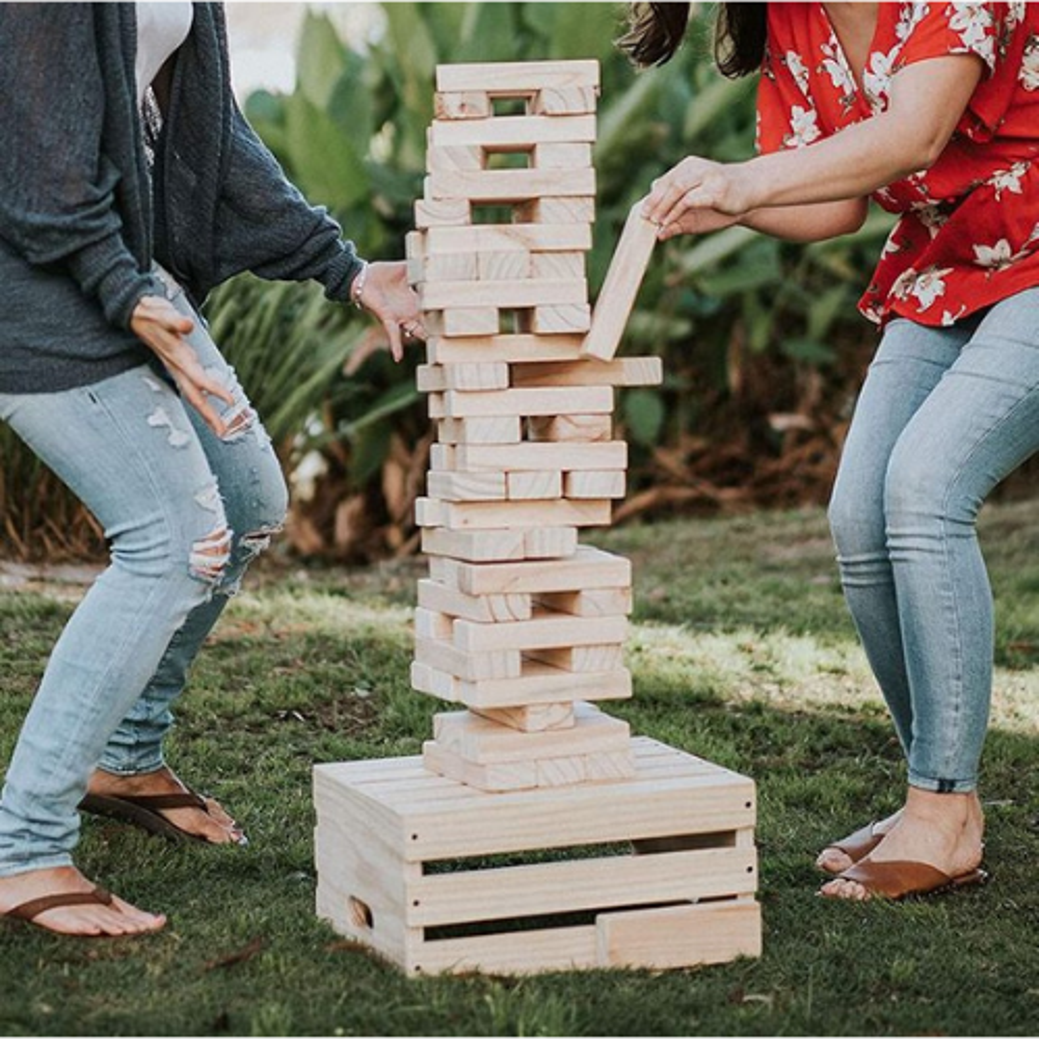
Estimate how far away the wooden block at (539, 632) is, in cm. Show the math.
Edges: (451, 636), (628, 629)
Physical size ≈ 28.0 cm
Apparent size = sqrt((628 - 451)^2 + (636 - 629)^2) = 177 px
Focal length ≈ 1960 px
Distance = focal length * physical size / apparent size = 1960 * 28.0 / 177 = 310.1 cm
